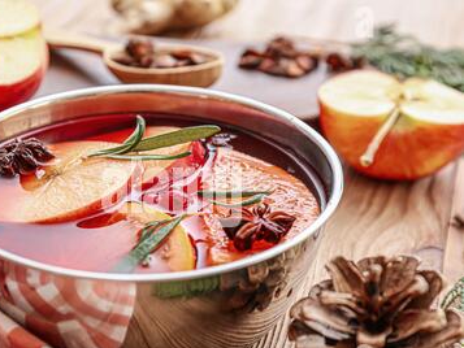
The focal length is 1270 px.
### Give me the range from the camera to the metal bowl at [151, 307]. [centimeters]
Somewhere near 50.5 centimeters.

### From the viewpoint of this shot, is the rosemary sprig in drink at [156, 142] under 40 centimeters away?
No.

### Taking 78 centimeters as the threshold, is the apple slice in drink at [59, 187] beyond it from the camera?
No.

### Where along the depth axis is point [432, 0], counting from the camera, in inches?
Point [432, 0] sits about 38.4 inches away.

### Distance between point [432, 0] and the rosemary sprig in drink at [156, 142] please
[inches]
~17.9 inches

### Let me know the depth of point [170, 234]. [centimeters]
The camera is 53.0 centimeters from point [170, 234].

